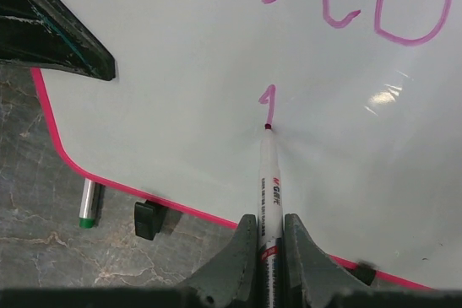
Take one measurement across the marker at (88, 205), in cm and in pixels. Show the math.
Actual size ≈ 3.5 cm
Edge pixels: (86, 228), (91, 181)
Apparent size = √((91 − 86)² + (228 − 181)²) = 47 px
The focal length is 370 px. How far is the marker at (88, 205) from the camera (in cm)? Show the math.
Depth = focal length × actual size / apparent size = 370 × 3.5 / 47 = 27.6 cm
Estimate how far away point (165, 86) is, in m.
0.19
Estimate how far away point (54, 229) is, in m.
0.27
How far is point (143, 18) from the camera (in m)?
0.17
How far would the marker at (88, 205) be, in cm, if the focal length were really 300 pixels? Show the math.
Depth = focal length × actual size / apparent size = 300 × 3.5 / 47 = 22.3 cm
